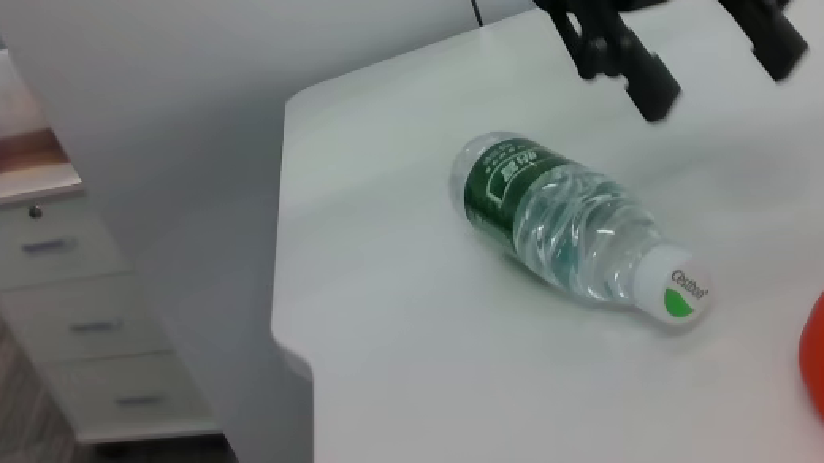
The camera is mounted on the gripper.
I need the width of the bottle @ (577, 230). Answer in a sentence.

In reality, the bottle @ (577, 230) is 6.1 cm wide.

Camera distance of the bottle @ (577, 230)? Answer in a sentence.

The bottle @ (577, 230) sits 44.5 cm from the camera.

